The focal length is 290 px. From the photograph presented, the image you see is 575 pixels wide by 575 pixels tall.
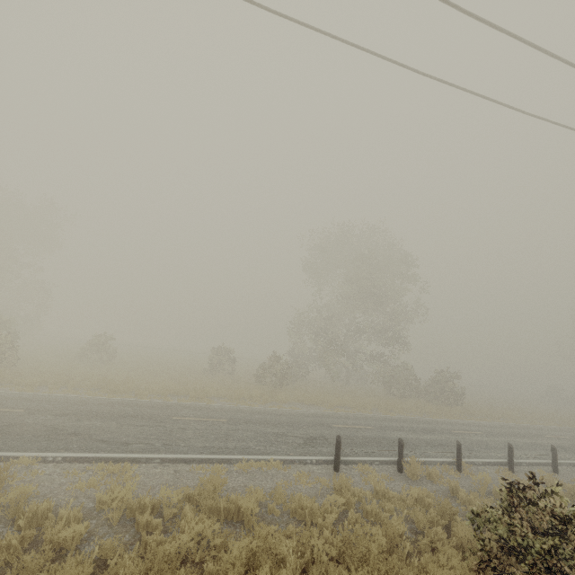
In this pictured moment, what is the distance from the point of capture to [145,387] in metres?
17.5

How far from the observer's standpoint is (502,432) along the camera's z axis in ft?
57.5

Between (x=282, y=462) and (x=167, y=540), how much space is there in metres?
4.90

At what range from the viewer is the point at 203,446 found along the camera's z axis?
31.3 ft

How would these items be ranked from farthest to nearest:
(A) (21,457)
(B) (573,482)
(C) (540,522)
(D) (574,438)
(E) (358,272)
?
(E) (358,272) > (D) (574,438) > (B) (573,482) > (A) (21,457) > (C) (540,522)

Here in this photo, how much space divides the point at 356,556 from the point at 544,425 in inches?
1077

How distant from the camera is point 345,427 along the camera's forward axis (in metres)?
14.0

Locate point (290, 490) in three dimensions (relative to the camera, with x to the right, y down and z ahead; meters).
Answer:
(0.08, 5.47, 7.73)

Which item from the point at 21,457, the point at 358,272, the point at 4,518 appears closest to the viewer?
the point at 4,518

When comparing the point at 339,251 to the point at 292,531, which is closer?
the point at 292,531

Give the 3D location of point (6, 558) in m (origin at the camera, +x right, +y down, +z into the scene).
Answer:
(-4.42, 4.27, 4.53)

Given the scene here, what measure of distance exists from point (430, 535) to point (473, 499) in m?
2.80

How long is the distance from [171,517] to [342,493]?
416cm

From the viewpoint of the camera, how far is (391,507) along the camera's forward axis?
7234mm

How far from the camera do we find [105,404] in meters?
12.8

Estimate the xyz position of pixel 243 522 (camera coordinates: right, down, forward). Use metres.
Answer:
(-0.95, 5.02, 6.15)

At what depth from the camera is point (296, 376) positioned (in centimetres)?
2934

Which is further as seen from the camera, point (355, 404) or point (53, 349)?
point (53, 349)

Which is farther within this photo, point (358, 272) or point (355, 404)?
point (358, 272)

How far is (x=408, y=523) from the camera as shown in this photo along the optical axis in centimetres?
696

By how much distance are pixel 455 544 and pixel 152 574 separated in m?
6.18
